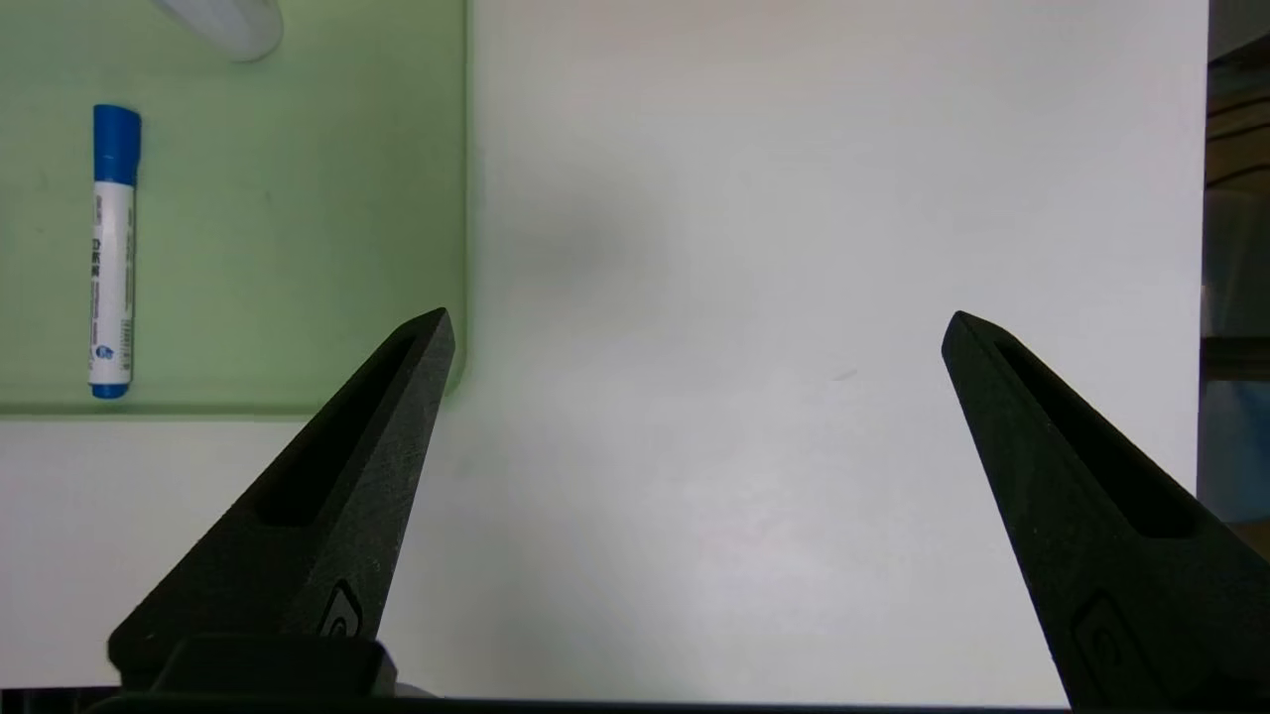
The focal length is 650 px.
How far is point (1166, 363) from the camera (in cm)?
35.8
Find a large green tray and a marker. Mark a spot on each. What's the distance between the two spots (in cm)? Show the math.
Large green tray: pixel (302, 179), depth ≈ 33.4 cm
Marker: pixel (116, 122), depth ≈ 31.6 cm
Difference across the image ≈ 8.7 cm
Depth difference = 33.4 − 31.6 = 1.8 cm
Straight-line distance = √(difference across the image² + depth difference²) = √(8.7² + 1.8²) = 8.9 cm
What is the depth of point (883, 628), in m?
0.354
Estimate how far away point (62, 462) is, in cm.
33.3
